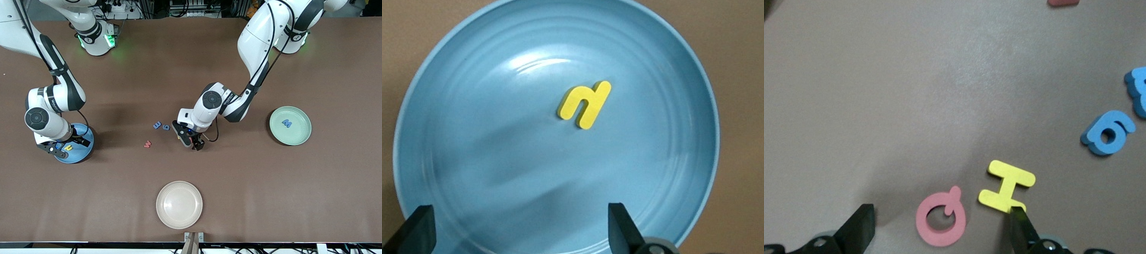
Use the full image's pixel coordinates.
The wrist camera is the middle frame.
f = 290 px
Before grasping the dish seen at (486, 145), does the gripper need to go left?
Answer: Yes.
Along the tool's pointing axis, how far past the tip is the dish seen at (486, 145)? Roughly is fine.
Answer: 1 in or so.
